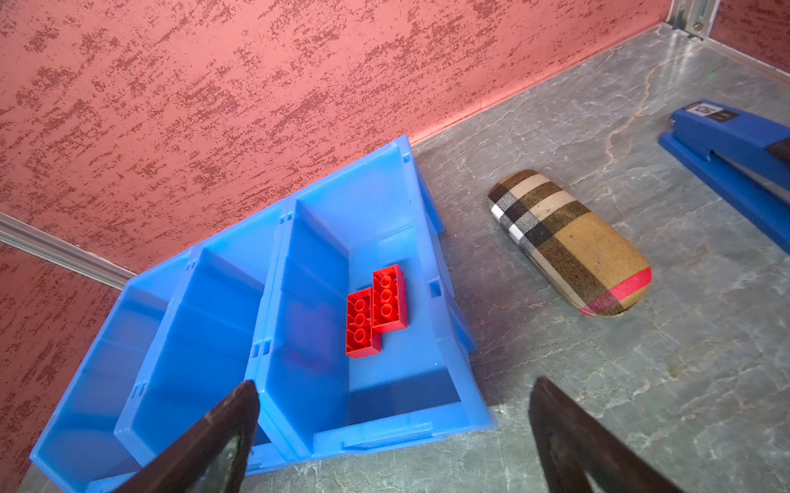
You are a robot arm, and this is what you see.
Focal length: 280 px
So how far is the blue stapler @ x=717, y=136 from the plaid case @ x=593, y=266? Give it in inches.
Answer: That's roughly 5.6 inches.
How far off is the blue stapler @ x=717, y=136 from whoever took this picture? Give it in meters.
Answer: I'd say 0.223 meters.
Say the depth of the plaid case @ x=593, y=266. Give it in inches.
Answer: It's 8.5 inches away.
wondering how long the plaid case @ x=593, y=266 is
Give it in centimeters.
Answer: Roughly 15.2 centimeters at its longest.
